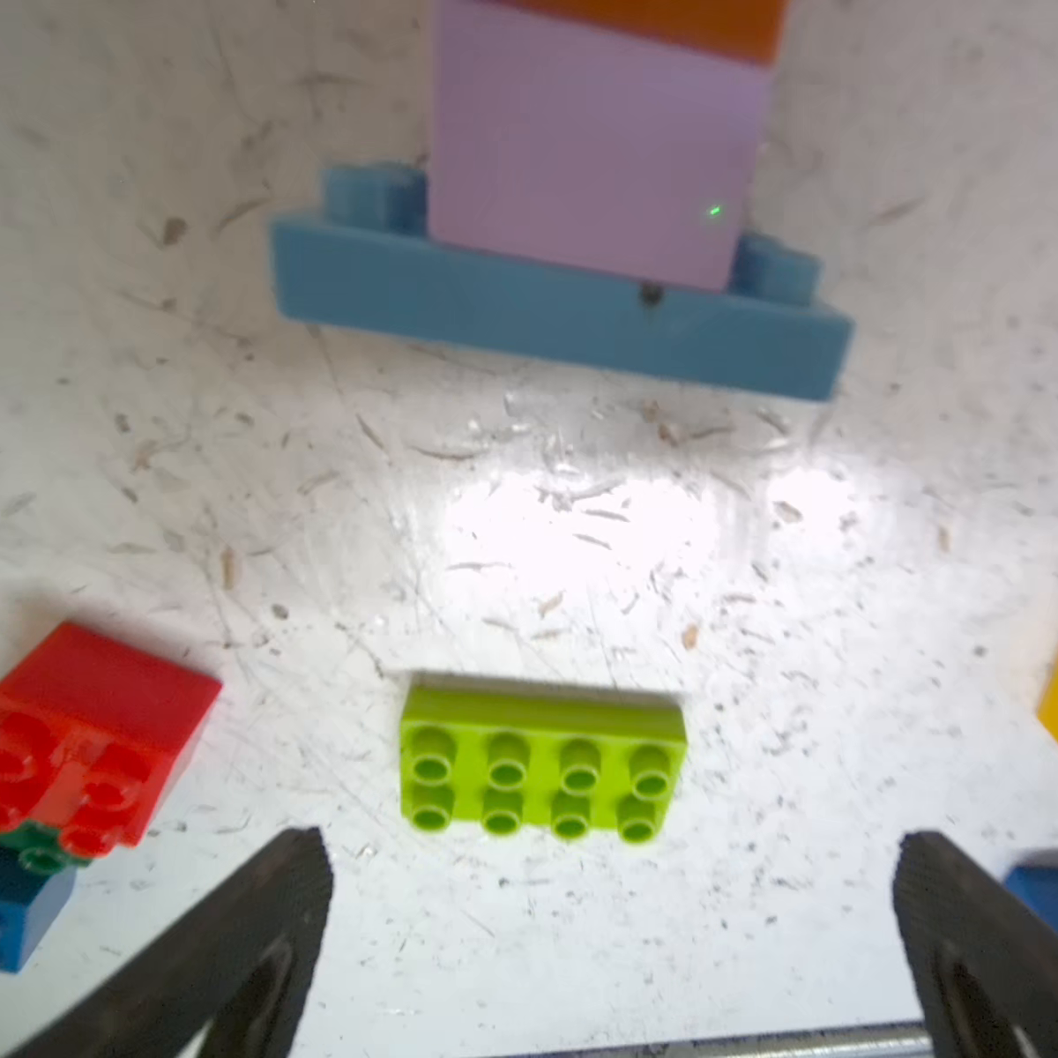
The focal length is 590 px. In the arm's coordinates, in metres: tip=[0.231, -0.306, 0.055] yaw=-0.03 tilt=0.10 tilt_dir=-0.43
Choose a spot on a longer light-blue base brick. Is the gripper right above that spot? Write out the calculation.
Longer light-blue base brick: at (364, 273)
Where the gripper would land: (593, 672)
Error right in the picture ≈ -0.024 m
Error up in the picture ≈ 0.082 m
Picture right, in the arm's axes = (cos(yaw), sin(yaw)) = (cos(-0.03), sin(-0.03)) = (1.000, -0.030)
Picture up, in the arm's axes = (-sin(yaw), cos(yaw)) = (0.030, 1.000)
Move = error right × picture right + error up × picture up = -0.024 × (1.000, -0.030) + 0.082 × (0.030, 1.000) = (-0.022, 0.083) m
Goal = tip + move = (0.231, -0.306) + (-0.022, 0.083) = (0.209, -0.223) m
Length of the move = √((-0.022)² + 0.083²) = 0.086 m
Lined up (within 0.02 m)? 0.086 ≥ 0.02, so no
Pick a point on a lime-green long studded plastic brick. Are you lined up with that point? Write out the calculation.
Lime-green long studded plastic brick: at (511, 758)
Where the gripper would land: (593, 672)
Error right in the picture ≈ -0.019 m
Error up in the picture ≈ -0.011 m
Picture right, in the arm's axes = (cos(yaw), sin(yaw)) = (cos(-0.03), sin(-0.03)) = (1.000, -0.030)
Picture up, in the arm's axes = (-sin(yaw), cos(yaw)) = (0.030, 1.000)
Move = error right × picture right + error up × picture up = -0.019 × (1.000, -0.030) + (-0.011) × (0.030, 1.000) = (-0.019, -0.010) m
Goal = tip + move = (0.231, -0.306) + (-0.019, -0.010) = (0.212, -0.316) m
Length of the move = √((-0.019)² + (-0.010)²) = 0.021 m
Lined up (within 0.02 m)? 0.021 ≥ 0.02, so no
